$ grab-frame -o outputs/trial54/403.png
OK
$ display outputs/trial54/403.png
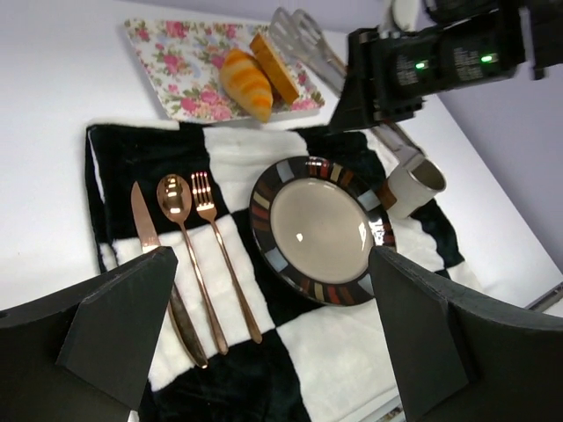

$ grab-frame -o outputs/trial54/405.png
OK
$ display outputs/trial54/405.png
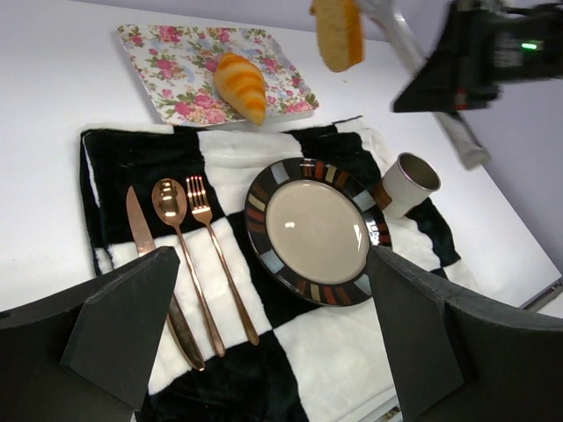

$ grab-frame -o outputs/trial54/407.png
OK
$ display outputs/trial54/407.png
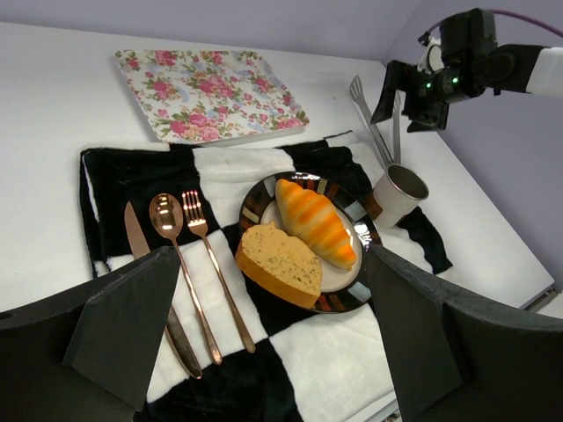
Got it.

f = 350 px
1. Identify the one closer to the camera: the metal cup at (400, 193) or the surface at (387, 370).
The surface at (387, 370)
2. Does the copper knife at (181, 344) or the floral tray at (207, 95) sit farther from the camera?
The floral tray
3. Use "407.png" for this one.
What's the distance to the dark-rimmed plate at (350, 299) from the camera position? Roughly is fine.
45 centimetres
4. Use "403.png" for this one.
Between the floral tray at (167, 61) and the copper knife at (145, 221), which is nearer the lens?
The copper knife
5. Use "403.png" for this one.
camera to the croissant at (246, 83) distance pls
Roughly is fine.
52 centimetres
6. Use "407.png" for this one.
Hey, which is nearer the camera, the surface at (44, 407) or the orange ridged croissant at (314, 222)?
The surface at (44, 407)
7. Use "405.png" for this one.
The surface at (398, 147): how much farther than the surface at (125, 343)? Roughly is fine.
59 centimetres
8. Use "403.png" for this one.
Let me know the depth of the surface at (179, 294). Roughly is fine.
36 centimetres
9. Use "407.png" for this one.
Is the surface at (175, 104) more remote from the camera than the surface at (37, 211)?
Yes
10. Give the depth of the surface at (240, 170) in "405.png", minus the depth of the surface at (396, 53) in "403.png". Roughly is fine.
14 centimetres
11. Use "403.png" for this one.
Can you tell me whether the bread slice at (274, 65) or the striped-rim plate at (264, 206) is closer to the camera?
The striped-rim plate
